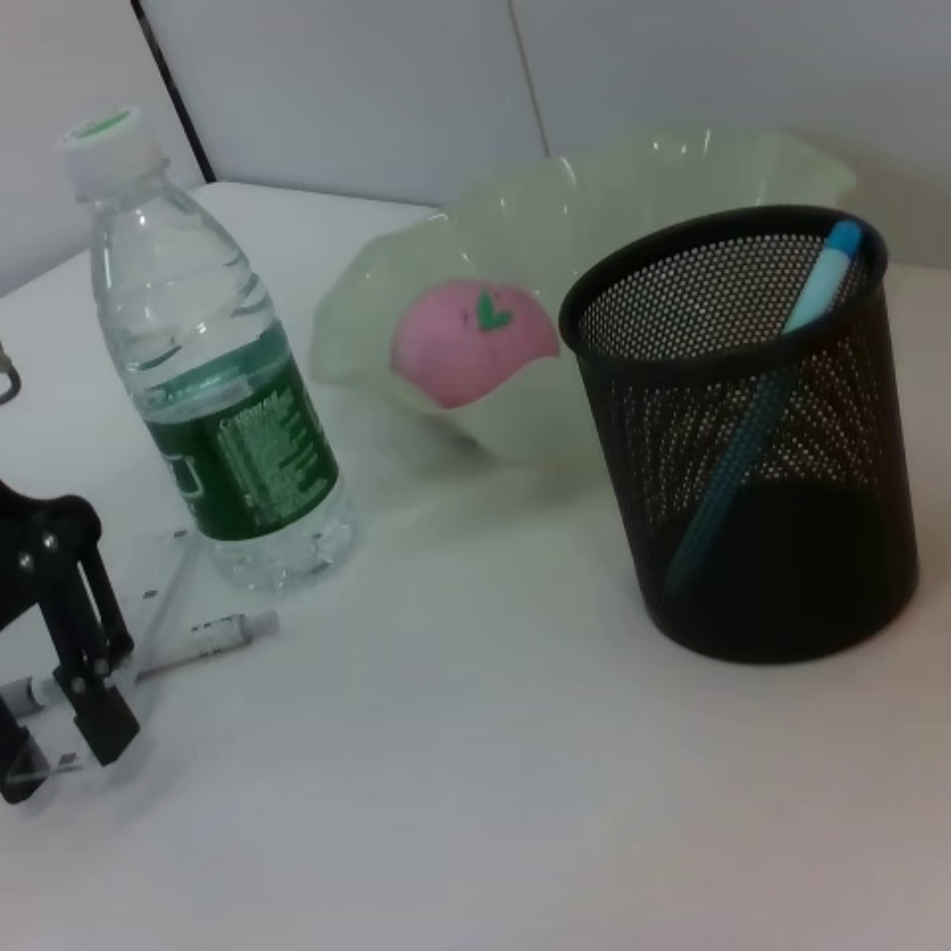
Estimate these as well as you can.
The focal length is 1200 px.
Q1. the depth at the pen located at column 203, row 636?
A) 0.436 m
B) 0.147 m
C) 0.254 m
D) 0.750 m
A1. A)

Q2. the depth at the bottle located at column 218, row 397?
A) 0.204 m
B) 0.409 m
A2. B)

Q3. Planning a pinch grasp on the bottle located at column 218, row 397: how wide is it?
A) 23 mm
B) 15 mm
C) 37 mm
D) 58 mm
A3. D)

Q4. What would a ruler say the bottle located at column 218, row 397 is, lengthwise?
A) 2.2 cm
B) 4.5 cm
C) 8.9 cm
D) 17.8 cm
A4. D)

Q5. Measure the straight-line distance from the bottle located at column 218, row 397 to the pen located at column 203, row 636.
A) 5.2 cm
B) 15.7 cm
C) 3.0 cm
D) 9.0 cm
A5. D)

